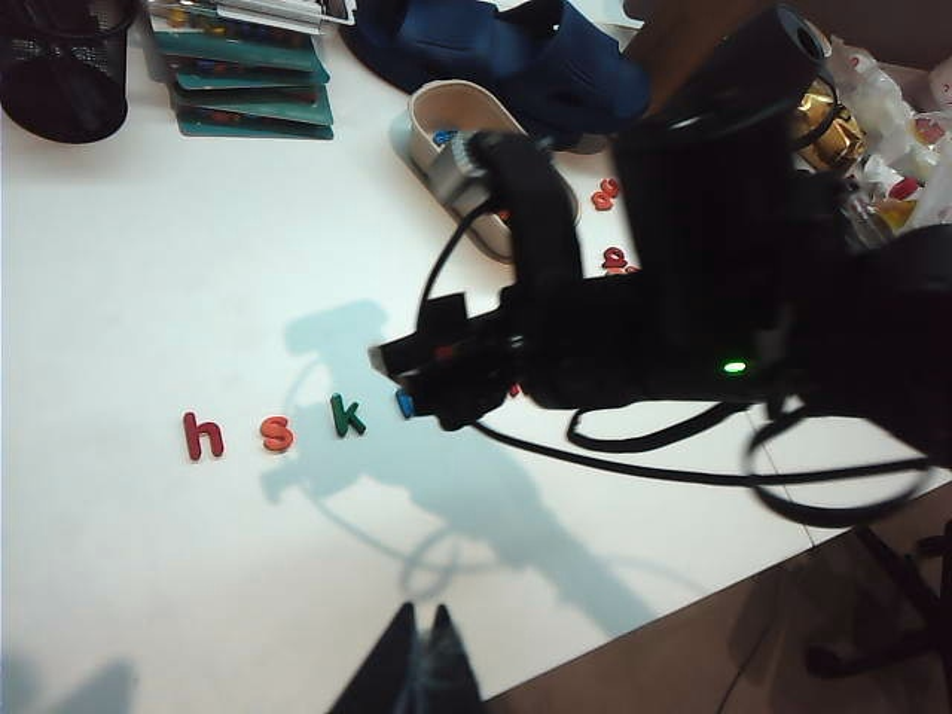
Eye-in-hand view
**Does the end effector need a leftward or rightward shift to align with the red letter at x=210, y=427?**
Left.

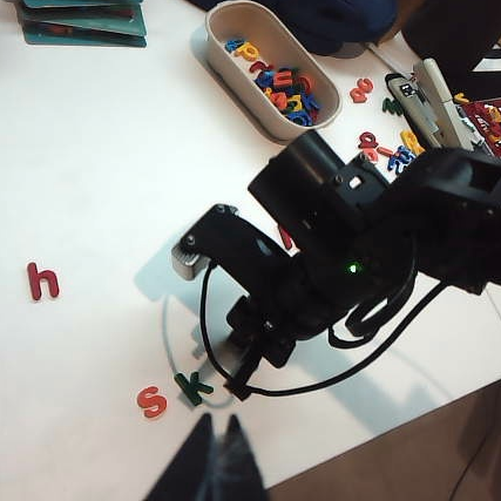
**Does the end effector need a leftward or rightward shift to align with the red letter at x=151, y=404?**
Left.

